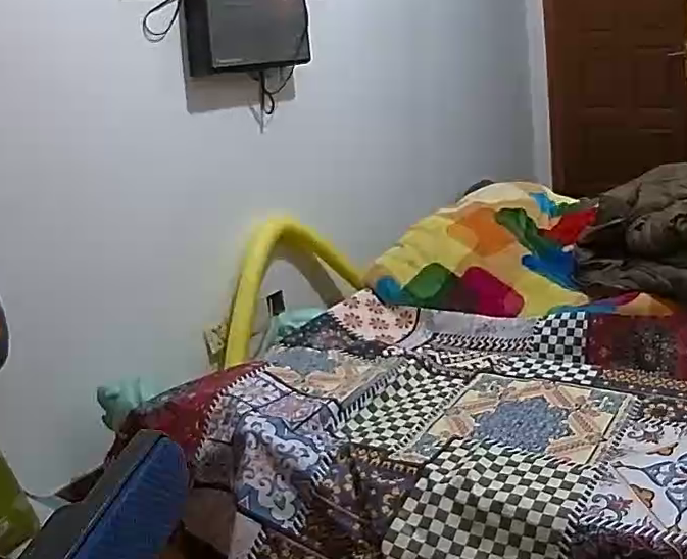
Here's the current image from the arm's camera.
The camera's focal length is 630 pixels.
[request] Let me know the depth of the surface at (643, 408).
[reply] roughly 74 cm
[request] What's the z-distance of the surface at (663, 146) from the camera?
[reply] roughly 287 cm
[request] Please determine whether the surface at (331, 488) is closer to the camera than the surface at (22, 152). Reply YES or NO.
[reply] YES
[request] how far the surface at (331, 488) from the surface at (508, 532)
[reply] roughly 22 cm
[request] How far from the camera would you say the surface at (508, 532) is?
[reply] roughly 61 cm
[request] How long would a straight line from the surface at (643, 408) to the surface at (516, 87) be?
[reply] roughly 267 cm
